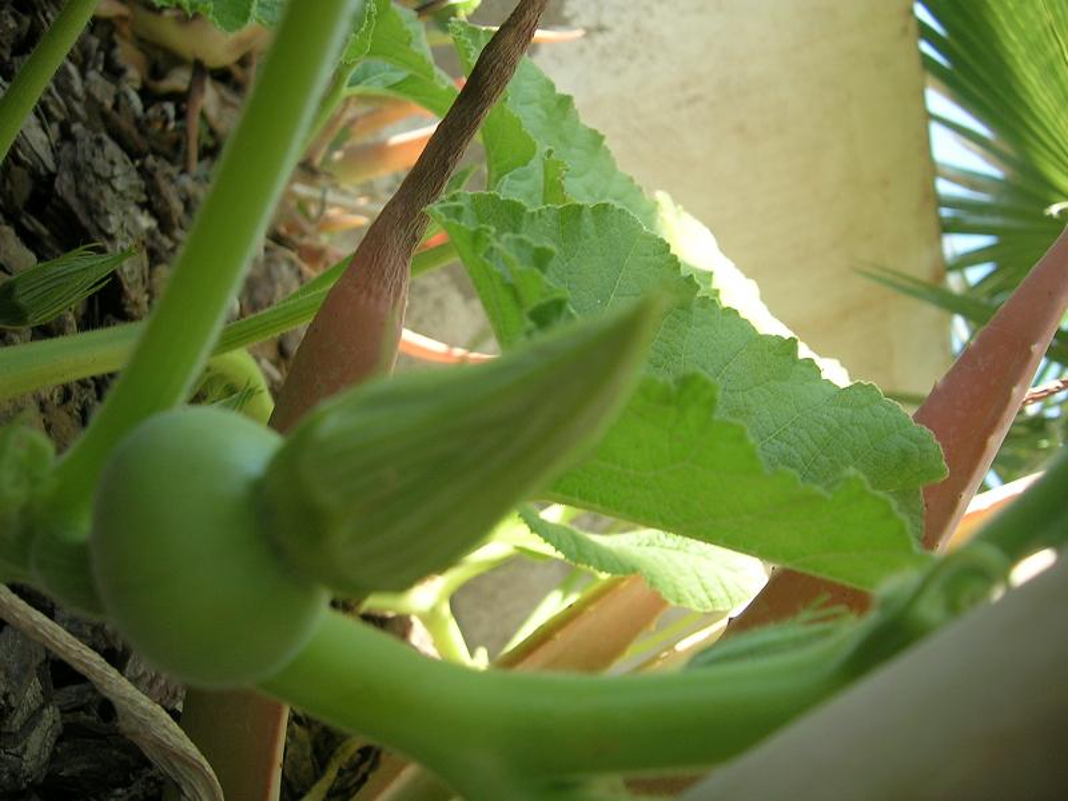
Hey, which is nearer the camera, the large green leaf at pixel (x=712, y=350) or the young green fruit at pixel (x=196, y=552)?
The young green fruit
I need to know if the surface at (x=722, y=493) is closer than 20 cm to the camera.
Nope
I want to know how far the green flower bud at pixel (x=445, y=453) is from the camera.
28.5 cm
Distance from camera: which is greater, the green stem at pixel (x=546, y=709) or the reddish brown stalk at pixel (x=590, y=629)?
The reddish brown stalk
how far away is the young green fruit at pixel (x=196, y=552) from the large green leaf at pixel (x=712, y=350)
21.9 cm
